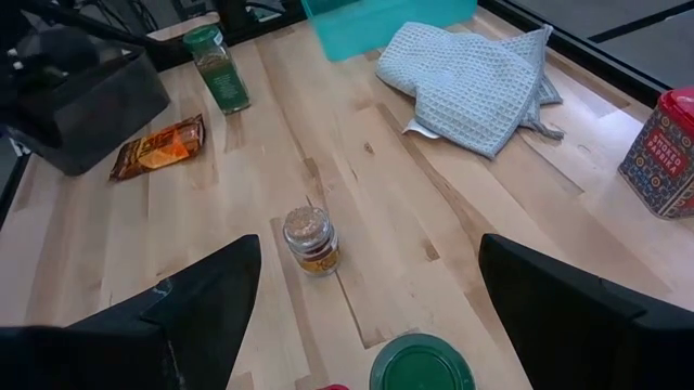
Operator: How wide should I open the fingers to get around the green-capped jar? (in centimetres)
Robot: 4.2cm
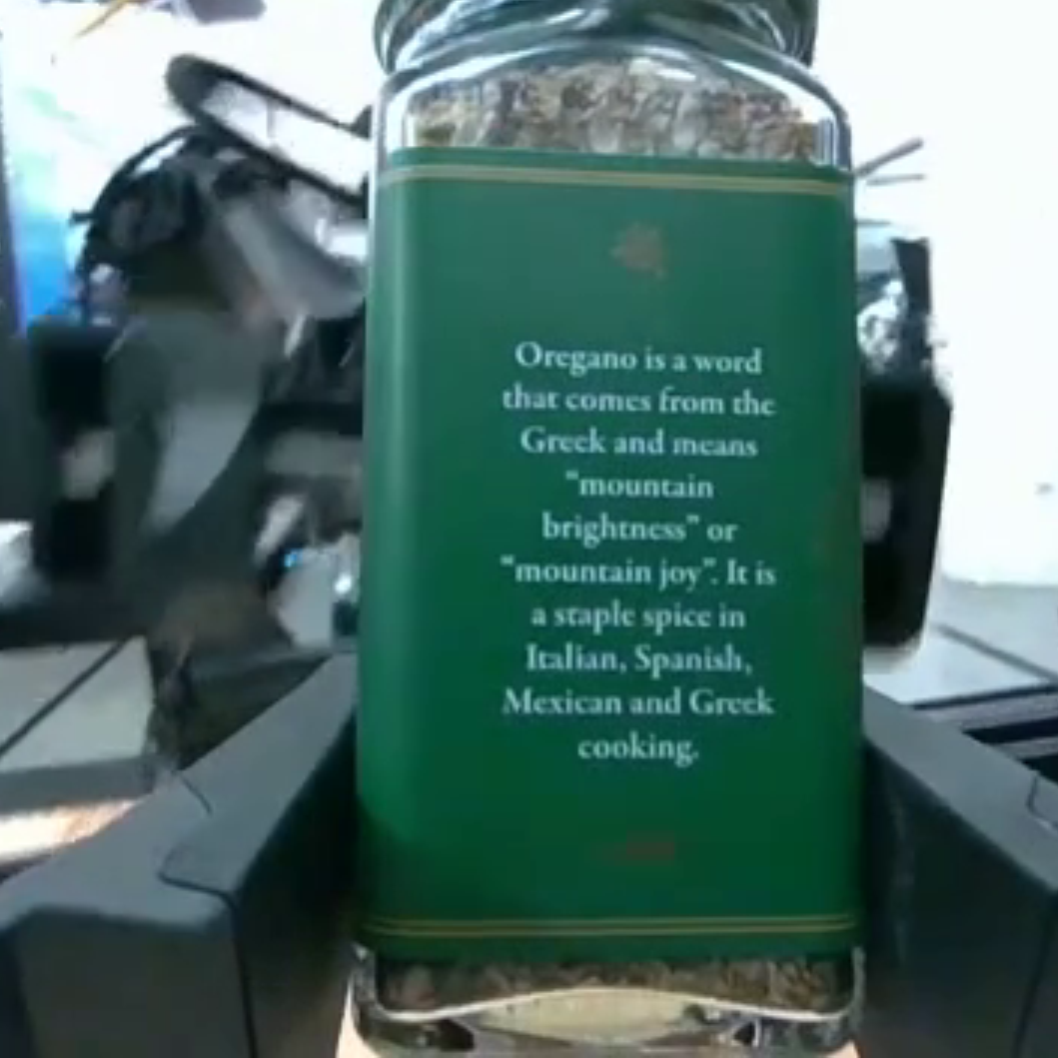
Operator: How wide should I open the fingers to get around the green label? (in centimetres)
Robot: 4.2cm
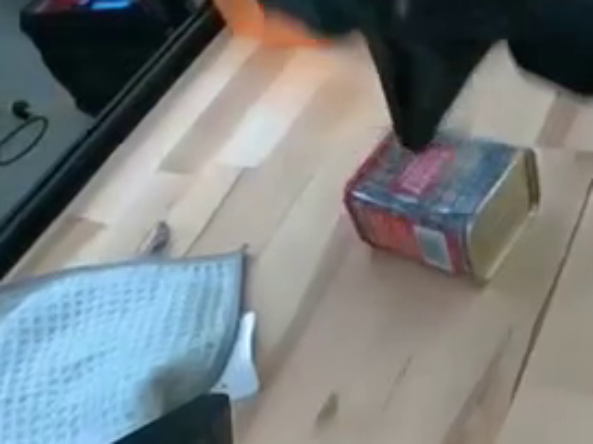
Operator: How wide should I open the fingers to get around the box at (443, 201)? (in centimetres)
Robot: 9.5cm
